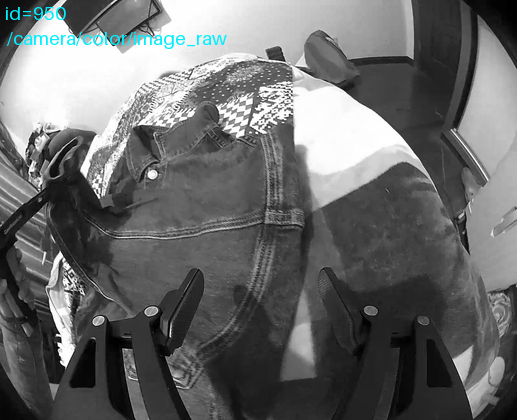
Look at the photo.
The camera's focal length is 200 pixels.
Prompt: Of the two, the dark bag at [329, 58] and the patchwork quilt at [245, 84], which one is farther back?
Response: the dark bag

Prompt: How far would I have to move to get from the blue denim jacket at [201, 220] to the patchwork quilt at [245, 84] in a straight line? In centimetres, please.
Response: 32.2 centimetres

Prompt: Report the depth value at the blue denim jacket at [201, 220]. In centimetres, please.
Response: 20.8 centimetres

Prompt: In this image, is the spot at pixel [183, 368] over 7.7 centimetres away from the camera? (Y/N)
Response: Y

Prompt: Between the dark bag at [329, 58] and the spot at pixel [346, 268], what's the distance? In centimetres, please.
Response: 142.3 centimetres

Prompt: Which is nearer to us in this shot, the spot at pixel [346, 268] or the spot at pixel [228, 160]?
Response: the spot at pixel [346, 268]

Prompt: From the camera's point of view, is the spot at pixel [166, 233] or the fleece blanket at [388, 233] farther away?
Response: the spot at pixel [166, 233]

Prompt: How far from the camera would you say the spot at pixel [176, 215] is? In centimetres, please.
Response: 23.4 centimetres

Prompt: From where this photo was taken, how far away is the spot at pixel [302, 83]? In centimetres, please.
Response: 28.7 centimetres

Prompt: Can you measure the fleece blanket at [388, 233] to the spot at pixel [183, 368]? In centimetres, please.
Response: 19.5 centimetres

